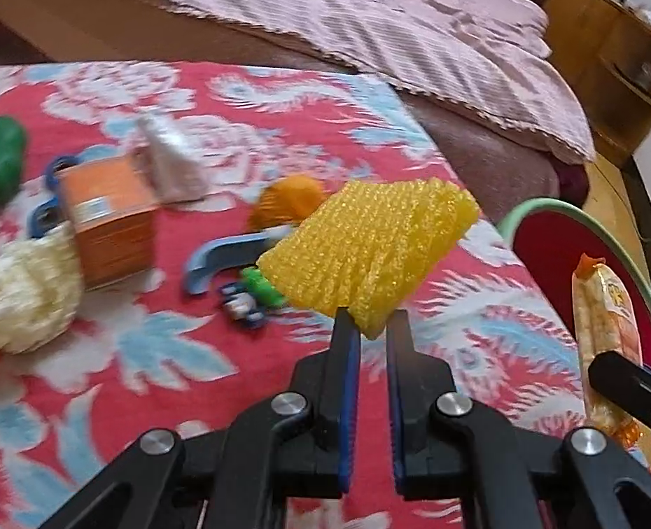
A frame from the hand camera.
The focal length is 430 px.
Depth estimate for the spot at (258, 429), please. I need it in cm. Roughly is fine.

8 centimeters from the camera.

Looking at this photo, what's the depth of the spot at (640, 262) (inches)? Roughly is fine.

57 inches or so.

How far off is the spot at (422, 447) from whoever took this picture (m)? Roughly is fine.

0.08 meters, roughly.

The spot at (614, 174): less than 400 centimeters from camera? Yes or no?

Yes

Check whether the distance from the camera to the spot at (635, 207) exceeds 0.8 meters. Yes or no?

Yes

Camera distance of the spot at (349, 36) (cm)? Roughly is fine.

It's 70 centimeters away.

